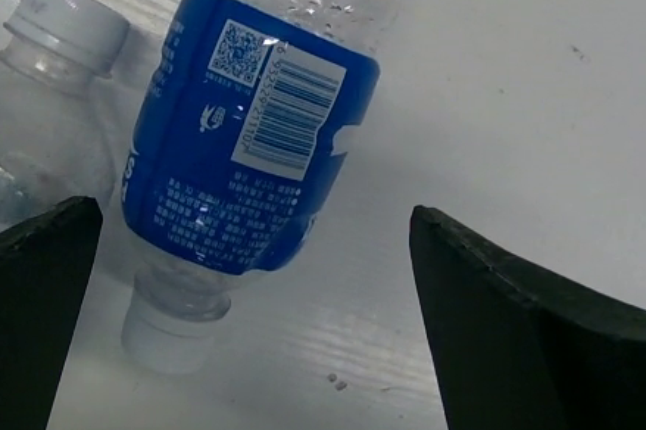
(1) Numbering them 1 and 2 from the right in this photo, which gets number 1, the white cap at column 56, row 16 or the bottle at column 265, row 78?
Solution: the bottle
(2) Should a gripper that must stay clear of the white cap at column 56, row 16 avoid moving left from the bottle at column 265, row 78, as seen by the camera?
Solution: yes
